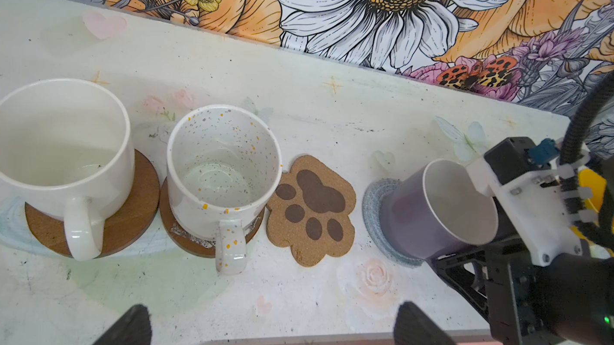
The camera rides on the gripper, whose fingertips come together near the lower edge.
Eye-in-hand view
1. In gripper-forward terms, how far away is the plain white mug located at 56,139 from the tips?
15.7 cm
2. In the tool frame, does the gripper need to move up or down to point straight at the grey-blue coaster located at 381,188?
down
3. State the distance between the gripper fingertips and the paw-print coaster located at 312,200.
25.6 cm
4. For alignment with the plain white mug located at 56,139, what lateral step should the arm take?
left 17.4 cm
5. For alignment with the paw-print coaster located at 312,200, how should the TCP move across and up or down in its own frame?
right 4.8 cm, then down 11.1 cm
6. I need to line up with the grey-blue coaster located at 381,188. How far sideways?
right 14.5 cm
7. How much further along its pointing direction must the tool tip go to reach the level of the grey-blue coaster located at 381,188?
26.3 cm
